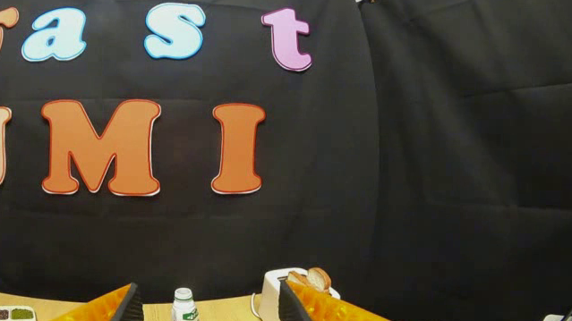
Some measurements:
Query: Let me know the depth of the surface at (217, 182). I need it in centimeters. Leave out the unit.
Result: 88.6
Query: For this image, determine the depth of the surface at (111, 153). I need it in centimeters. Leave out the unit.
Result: 73.5
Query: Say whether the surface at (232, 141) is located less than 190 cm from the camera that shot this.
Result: yes
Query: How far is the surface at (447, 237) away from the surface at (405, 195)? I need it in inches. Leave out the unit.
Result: 10.3
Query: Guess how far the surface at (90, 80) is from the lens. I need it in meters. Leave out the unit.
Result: 0.696
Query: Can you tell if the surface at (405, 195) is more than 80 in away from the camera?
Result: no
